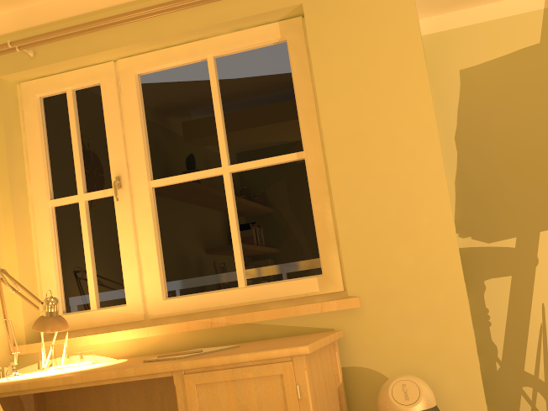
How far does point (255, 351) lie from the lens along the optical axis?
2.39 m

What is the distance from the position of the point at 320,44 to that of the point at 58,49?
4.06 ft

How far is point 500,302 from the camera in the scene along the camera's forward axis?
166 inches

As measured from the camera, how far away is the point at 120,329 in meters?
3.41

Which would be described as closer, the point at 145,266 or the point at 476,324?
the point at 145,266

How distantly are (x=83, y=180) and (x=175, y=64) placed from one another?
2.30ft

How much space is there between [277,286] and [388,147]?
0.76m

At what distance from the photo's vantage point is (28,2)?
137 inches

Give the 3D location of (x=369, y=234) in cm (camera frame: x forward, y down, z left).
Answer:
(302, 12, -39)

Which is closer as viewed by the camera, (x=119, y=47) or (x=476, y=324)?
(x=119, y=47)

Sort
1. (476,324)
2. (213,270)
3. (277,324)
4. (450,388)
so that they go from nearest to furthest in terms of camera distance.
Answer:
(450,388) < (277,324) < (213,270) < (476,324)

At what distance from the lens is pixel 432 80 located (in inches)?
174

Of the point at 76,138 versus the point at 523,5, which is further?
the point at 523,5

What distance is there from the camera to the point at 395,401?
8.73 feet

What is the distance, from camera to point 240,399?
239 cm

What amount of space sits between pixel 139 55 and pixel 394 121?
1.26 m

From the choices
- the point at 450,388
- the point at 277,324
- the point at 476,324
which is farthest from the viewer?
the point at 476,324

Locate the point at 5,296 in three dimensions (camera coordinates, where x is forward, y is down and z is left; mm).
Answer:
(3366, 411, 1216)

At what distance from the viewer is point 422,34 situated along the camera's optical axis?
4451 mm

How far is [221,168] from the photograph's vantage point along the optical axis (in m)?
3.35

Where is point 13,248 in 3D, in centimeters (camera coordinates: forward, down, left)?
(342, 20, 120)

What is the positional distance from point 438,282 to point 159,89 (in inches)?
61.1

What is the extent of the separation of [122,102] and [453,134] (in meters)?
1.95
